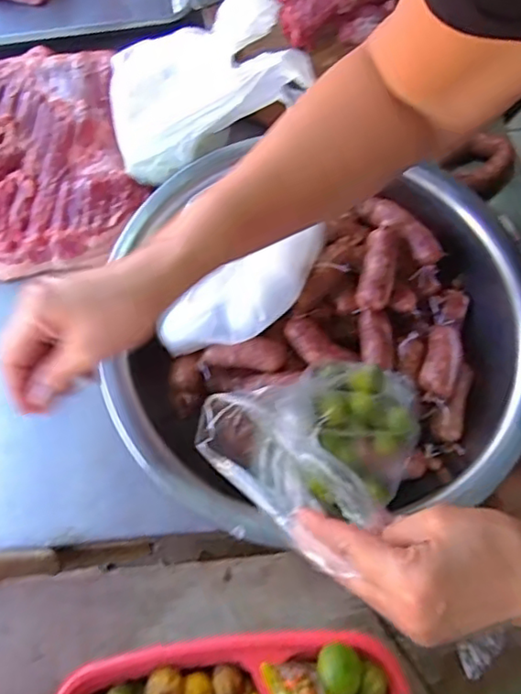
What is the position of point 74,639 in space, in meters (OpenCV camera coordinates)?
(-0.129, 0.197, 0.441)

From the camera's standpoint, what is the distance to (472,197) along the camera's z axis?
22.01 inches

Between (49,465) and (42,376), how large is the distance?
25.7 cm

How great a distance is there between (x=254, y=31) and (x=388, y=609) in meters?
0.502

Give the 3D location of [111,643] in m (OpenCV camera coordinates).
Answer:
(-0.103, 0.198, 0.440)

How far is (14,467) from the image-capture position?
61.0cm

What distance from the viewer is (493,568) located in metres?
0.368

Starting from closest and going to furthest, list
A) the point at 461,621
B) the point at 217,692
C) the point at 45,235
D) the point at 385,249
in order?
the point at 461,621, the point at 217,692, the point at 385,249, the point at 45,235

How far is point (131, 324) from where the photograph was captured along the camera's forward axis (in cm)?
36.5

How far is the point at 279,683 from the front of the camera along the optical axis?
1.276 ft

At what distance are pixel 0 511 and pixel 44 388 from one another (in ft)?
0.914

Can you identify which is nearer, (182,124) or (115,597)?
(115,597)

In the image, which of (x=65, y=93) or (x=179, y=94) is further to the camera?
(x=65, y=93)

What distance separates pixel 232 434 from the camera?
0.480m

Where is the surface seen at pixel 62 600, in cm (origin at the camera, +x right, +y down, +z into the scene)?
(-14.1, 17.5, 44.9)

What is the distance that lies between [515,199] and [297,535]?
1.603ft

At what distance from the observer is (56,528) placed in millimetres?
597

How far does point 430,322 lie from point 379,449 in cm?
14.8

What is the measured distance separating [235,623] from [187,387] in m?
0.197

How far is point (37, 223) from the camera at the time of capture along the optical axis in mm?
639

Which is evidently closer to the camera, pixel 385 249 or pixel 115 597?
pixel 115 597

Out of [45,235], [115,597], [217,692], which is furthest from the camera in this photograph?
[45,235]

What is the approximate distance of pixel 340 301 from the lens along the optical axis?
1.919ft
